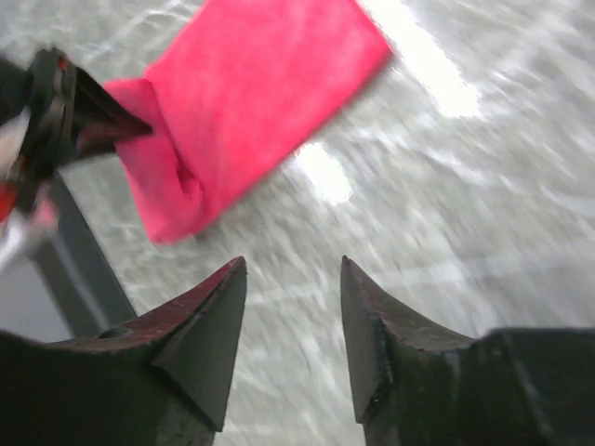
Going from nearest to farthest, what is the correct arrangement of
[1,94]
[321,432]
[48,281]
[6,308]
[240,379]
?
[1,94]
[321,432]
[240,379]
[48,281]
[6,308]

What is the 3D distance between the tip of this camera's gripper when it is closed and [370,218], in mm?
137

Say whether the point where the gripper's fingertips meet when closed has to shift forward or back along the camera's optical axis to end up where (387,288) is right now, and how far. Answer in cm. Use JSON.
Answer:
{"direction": "forward", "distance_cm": 12.6}

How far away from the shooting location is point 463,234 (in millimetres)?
247

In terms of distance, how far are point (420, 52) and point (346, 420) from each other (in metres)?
0.29

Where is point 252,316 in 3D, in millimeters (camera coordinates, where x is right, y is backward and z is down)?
(-48, -332, 87)

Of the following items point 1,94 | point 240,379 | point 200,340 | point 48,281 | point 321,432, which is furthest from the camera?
point 48,281

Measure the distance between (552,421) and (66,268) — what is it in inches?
20.36

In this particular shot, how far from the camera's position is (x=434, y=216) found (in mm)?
254

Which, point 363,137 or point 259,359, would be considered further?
point 259,359

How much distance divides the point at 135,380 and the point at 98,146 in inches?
11.03

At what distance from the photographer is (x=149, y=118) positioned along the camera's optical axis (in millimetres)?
329

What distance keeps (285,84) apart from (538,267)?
0.22 metres

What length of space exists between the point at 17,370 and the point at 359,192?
251 millimetres

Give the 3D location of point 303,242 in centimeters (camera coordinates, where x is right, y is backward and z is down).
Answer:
(-0.1, -30.1, 1.7)

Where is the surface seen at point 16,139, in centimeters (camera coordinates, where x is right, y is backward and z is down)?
(-16.8, -21.0, -4.7)

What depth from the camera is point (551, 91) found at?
21.7cm

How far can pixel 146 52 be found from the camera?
1.149 feet

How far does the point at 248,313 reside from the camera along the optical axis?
0.33 meters

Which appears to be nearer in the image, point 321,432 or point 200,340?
point 200,340

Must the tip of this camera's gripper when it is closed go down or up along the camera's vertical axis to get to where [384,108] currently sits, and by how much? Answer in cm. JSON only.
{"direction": "up", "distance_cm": 9.9}

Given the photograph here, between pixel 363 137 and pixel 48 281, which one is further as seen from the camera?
pixel 48 281

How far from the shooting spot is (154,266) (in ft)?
1.25

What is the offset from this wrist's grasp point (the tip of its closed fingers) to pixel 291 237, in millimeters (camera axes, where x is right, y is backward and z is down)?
(-6, -156, -5)

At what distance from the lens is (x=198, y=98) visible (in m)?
0.32

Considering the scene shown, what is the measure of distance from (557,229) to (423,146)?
98 mm

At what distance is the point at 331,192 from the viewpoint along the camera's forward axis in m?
0.28
